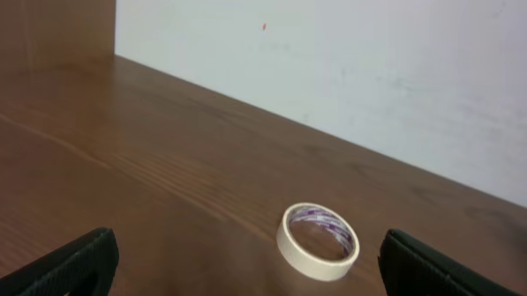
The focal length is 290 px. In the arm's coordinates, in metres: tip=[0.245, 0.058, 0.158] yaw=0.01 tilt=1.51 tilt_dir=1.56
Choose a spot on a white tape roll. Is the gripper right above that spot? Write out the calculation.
White tape roll: at (324, 270)
Going straight down, the gripper lands: below the image
Offset right in the image ≈ 0.123 m
Offset up in the image ≈ 0.122 m
Image right, in the arm's axes = (cos(yaw), sin(yaw)) = (cos(0.01), sin(0.01)) = (1.000, 0.010)
Image up, in the arm's axes = (-sin(yaw), cos(yaw)) = (-0.010, 1.000)
Move = offset right × image right + offset up × image up = 0.123 × (1.000, 0.010) + 0.122 × (-0.010, 1.000) = (0.122, 0.123) m
Goal = tip + move = (0.245, 0.058) + (0.122, 0.123) = (0.367, 0.181) m
Length of the move = √(0.122² + 0.123²) = 0.173 m
Lined up (within 0.02 m)? 0.173 ≥ 0.02, so no
